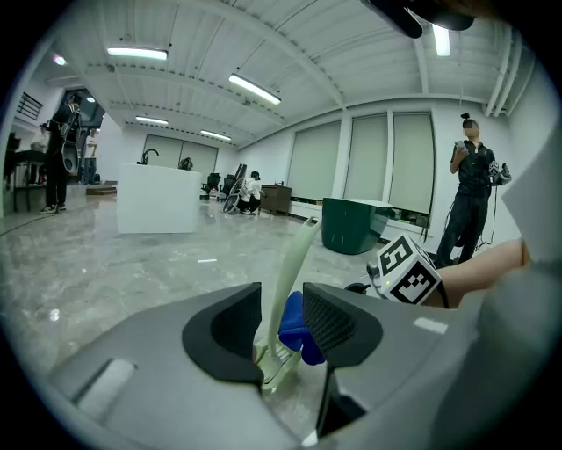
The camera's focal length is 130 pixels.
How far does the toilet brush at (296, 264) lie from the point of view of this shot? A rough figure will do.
About 0.15 m
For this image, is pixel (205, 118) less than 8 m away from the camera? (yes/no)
Yes
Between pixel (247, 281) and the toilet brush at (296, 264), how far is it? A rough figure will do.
About 0.56 m
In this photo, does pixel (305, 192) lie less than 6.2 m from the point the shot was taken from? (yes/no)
Yes
